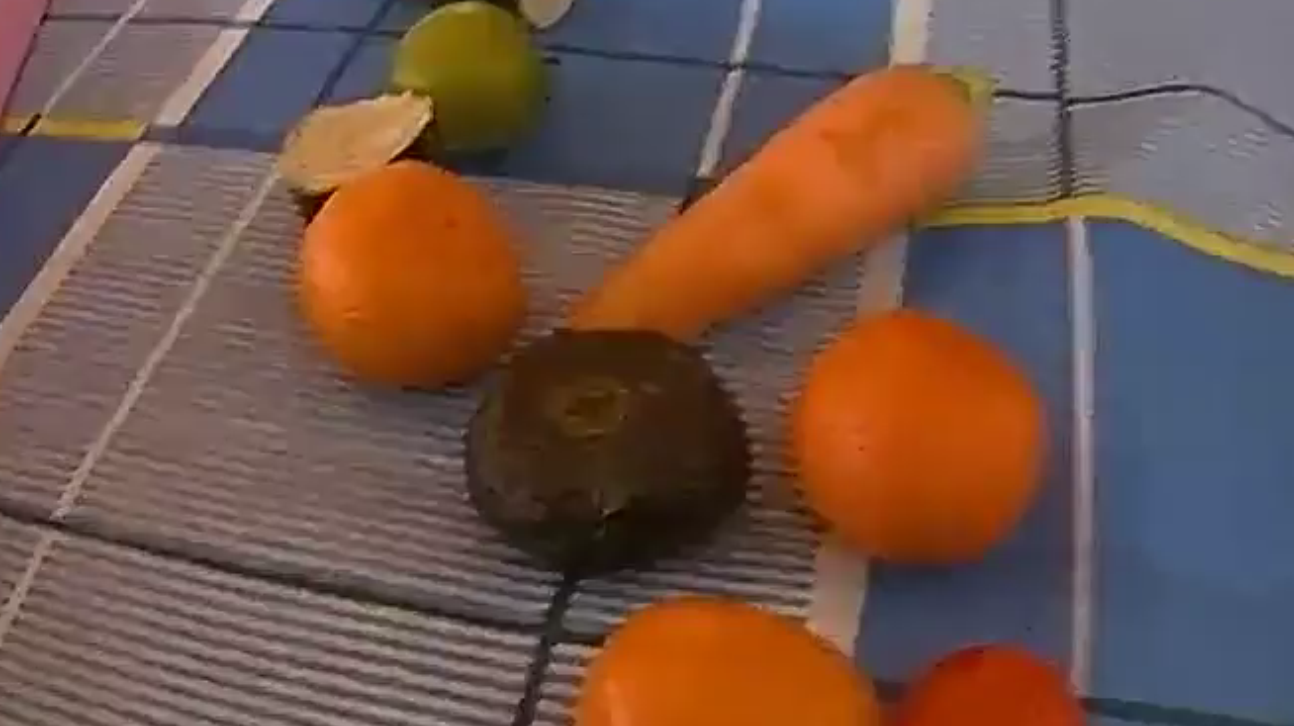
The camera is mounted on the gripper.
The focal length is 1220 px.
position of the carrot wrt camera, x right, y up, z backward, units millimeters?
38, 46, -220
